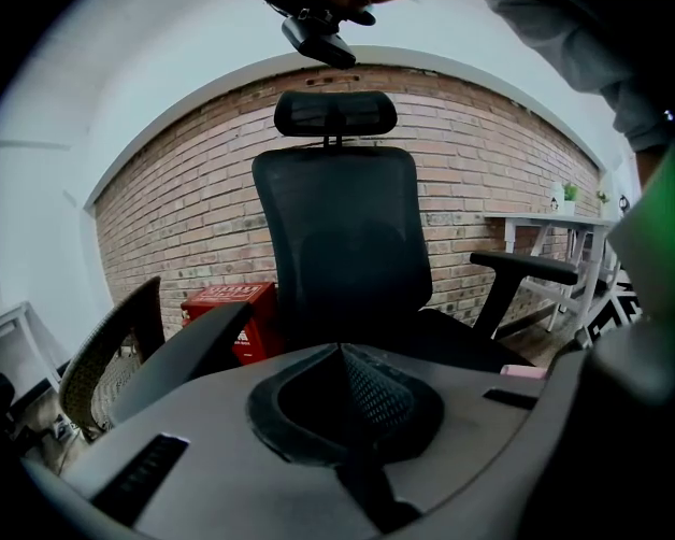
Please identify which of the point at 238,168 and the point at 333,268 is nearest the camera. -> The point at 333,268.
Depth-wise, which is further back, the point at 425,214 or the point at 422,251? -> The point at 425,214.
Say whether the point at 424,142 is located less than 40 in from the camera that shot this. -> Yes.
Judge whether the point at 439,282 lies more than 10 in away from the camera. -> Yes.
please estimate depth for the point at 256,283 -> ~26.4 in.
